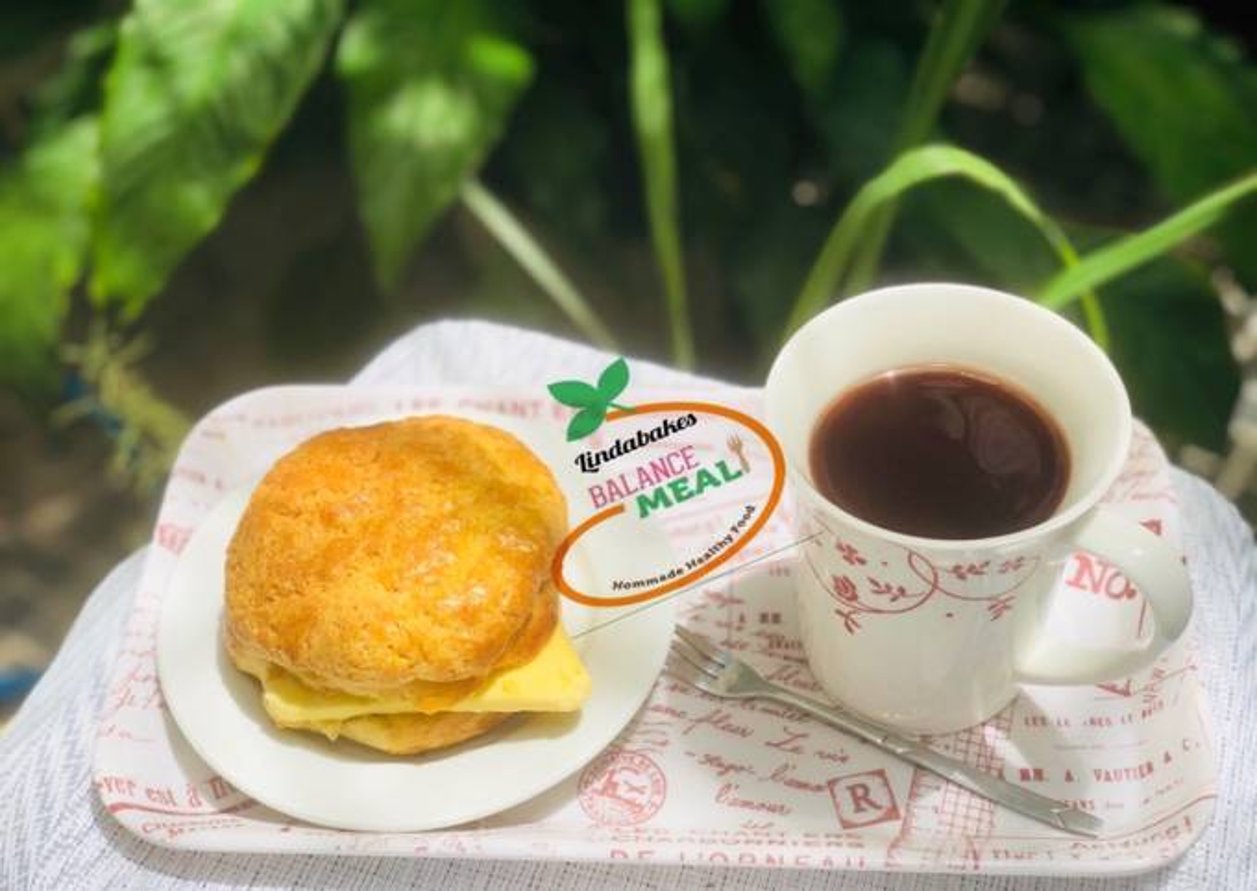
Not the pixel distance, the real one: how far is the egg omelette filling at <426, 695> from the white serving tray at <705, 738>? [centimeters] Answer: Approx. 8.3 cm.
the depth at the egg omelette filling? [centimeters] Answer: Approx. 56.4 cm.
What's the distance from my viewpoint to the cracked sugar crust topping? [centimeters] Answer: Approx. 56.9 cm.
What's the range from the camera to the white serving tray? [centimeters] Answer: Approx. 59.0 cm.
What's the length of the vector from the white ceramic plate at <379, 775> to the white mug at <958, 588>? [centimeters] Answer: Approx. 16.6 cm.
25 cm: is the metal fork farther than that from the camera? Answer: Yes.
Quick one: depth of the white mug? [centimeters] Answer: Approx. 53.5 cm.
